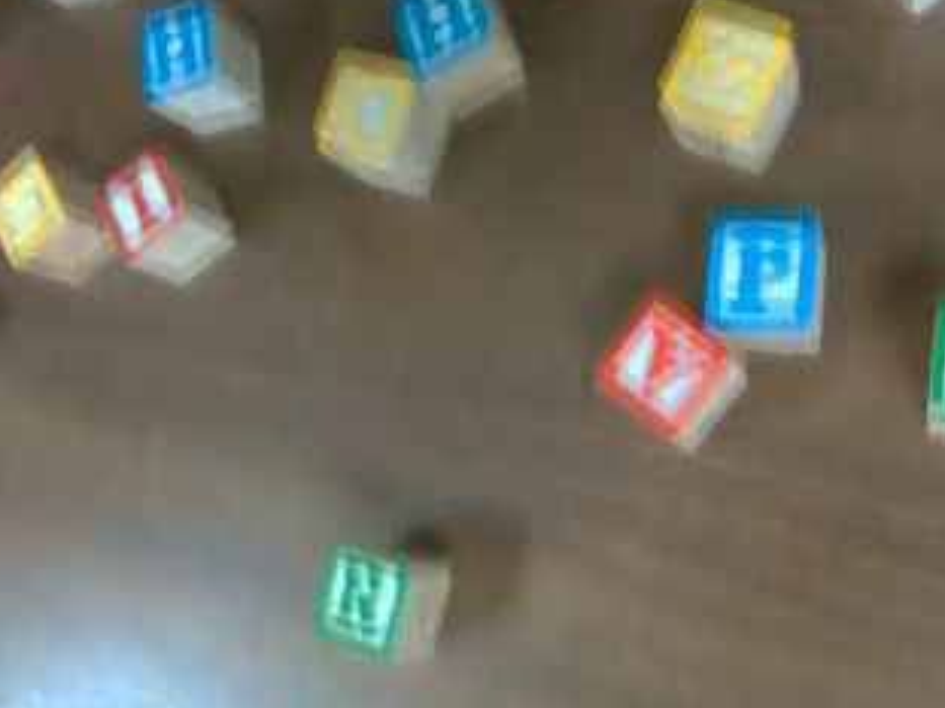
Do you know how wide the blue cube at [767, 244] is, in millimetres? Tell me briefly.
Roughly 32 mm.
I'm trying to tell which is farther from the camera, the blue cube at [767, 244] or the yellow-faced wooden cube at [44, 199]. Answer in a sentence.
It would be the yellow-faced wooden cube.
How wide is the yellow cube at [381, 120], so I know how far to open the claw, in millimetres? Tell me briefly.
42 mm, roughly.
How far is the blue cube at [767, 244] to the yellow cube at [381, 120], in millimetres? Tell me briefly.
~137 mm
